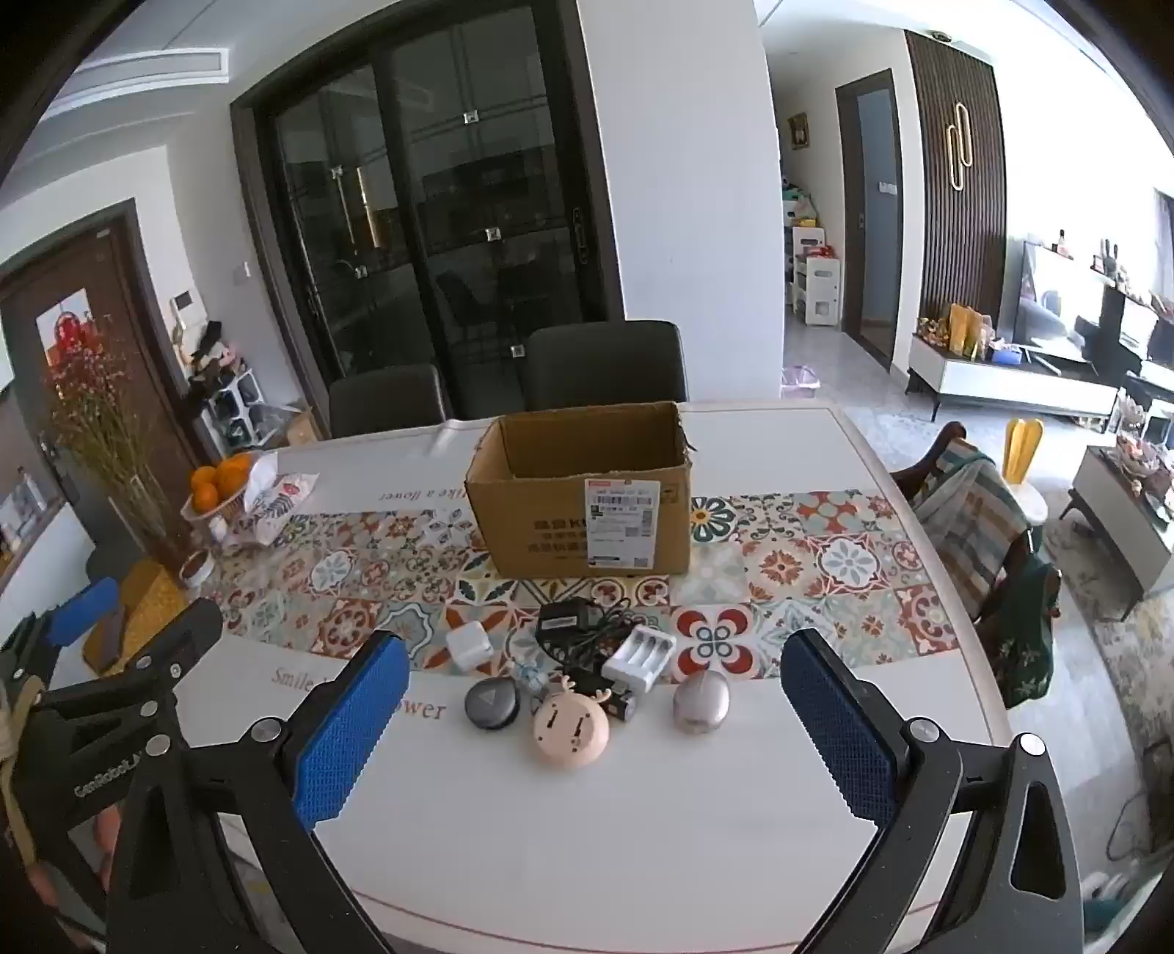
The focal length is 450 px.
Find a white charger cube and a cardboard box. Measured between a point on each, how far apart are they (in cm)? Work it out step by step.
White charger cube: pixel (470, 647), depth ≈ 44.5 cm
Cardboard box: pixel (552, 525), depth ≈ 48.3 cm
Offset in the image plane ≈ 15.3 cm
Depth offset = 48.3 − 44.5 = 3.8 cm
Straight-line distance = √(offset in the image plane² + depth offset²) = √(15.3² + 3.8²) = 15.8 cm
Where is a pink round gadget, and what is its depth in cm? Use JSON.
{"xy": [572, 730], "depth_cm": 35.7}
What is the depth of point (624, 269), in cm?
143.8
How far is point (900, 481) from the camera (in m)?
0.640
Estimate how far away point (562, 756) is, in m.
0.342
